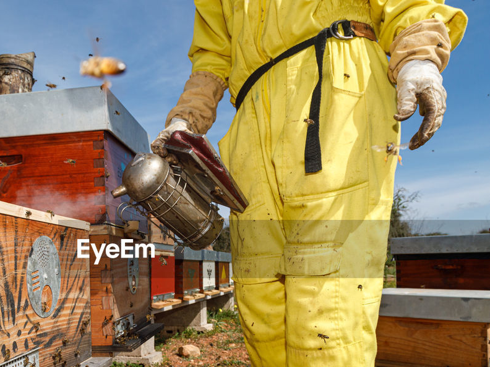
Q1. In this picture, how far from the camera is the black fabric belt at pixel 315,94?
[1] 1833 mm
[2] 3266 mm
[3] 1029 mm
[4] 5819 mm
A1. [3] 1029 mm

